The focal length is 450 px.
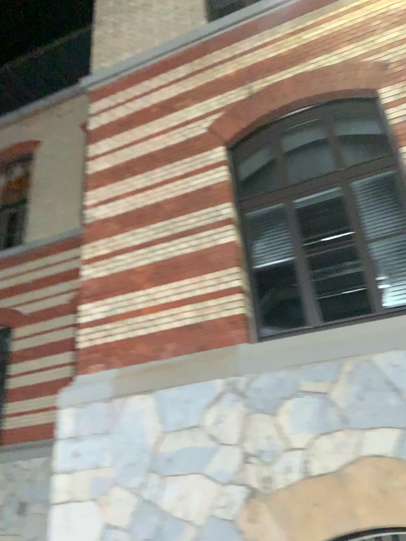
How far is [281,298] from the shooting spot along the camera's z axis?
446 cm

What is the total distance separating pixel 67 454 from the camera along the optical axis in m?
4.28

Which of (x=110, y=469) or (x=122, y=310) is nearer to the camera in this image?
(x=110, y=469)

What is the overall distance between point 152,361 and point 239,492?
145 cm

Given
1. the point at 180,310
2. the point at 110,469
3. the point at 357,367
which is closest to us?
the point at 357,367

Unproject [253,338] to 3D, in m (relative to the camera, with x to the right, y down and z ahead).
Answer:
(0.48, 0.68, 4.21)

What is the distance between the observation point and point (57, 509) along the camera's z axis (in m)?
4.12

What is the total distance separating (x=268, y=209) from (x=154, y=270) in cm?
140

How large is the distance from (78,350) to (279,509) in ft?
8.56

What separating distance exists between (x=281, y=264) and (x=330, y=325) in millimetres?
809

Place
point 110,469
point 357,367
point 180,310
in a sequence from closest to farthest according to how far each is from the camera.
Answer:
point 357,367
point 110,469
point 180,310

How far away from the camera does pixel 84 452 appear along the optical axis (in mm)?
4207

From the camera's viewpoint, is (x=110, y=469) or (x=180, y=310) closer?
(x=110, y=469)

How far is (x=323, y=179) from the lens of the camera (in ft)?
15.6

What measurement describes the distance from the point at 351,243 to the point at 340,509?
2322 millimetres

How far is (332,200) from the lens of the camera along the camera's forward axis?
182 inches

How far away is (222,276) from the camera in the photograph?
4512 millimetres

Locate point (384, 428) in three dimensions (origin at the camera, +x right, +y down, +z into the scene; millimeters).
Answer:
(1321, 1187, 3268)

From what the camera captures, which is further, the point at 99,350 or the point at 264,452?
the point at 99,350

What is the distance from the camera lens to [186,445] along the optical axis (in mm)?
3834

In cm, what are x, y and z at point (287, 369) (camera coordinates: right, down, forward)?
(71, 87, 374)

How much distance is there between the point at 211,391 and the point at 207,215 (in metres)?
1.89

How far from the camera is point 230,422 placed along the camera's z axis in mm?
3764
